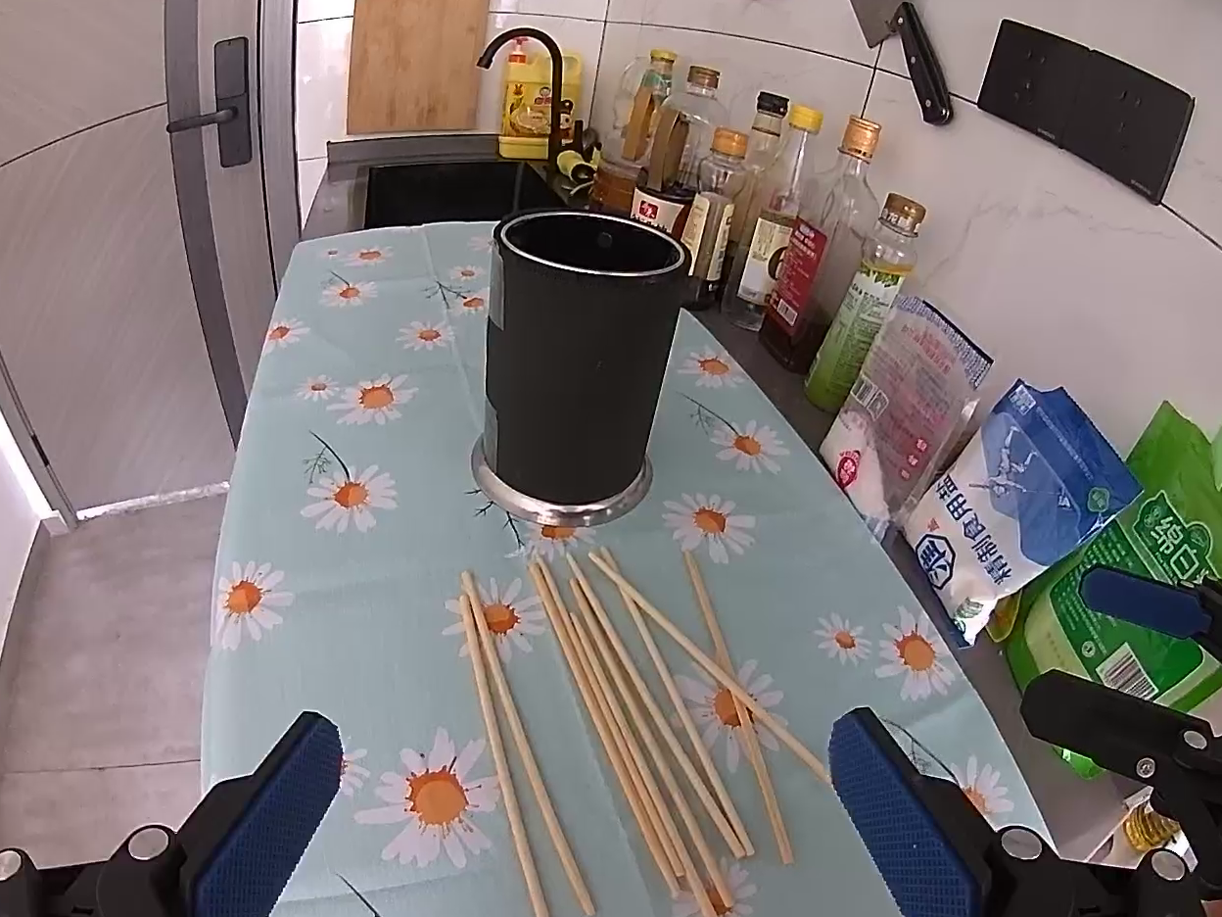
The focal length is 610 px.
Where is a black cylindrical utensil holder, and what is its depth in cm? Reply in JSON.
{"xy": [586, 292], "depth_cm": 26.7}
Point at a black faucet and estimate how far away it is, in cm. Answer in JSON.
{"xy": [526, 31], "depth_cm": 72.5}
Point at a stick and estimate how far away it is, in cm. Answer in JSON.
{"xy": [471, 628], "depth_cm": 31.4}
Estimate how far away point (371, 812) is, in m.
0.242
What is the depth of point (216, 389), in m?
1.250
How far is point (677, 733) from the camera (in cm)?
29.1
